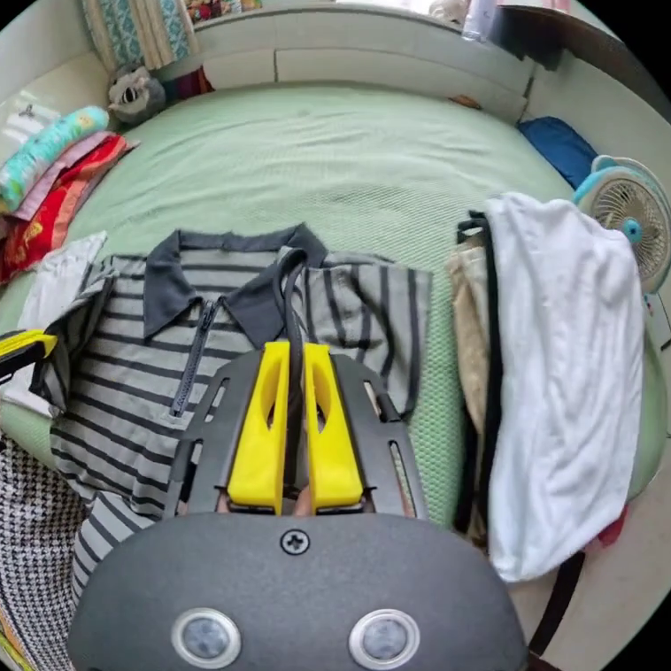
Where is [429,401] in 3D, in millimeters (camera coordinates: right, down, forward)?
(105, 71, 259)

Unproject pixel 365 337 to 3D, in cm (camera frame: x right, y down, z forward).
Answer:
(3.2, 0.2, 26.5)

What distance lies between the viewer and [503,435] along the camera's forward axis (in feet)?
0.51

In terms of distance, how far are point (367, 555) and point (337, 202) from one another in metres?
0.43

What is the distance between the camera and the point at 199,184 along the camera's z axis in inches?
15.75

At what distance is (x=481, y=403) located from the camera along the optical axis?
0.20 metres

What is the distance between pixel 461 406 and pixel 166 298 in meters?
0.40

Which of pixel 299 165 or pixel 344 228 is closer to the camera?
pixel 344 228

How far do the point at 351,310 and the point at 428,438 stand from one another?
6.43 inches

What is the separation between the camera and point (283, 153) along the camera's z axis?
0.45 m

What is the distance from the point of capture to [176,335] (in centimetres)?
27.6

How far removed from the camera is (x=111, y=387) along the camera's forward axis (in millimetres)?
243

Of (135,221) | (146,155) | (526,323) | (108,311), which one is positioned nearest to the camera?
(526,323)

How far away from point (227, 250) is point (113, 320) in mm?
210

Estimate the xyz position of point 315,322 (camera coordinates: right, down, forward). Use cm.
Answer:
(-2.2, -1.5, 27.9)

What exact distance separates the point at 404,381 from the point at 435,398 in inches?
1.86

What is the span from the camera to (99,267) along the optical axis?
31.0cm

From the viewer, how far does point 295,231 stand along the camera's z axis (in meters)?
0.33

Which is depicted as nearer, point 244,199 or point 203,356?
point 203,356

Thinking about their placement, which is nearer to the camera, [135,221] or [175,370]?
[175,370]

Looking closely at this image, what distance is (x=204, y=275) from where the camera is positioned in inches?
12.25

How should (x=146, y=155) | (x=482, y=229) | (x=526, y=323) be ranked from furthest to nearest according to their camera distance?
(x=146, y=155) > (x=482, y=229) > (x=526, y=323)

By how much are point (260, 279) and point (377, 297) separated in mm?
147
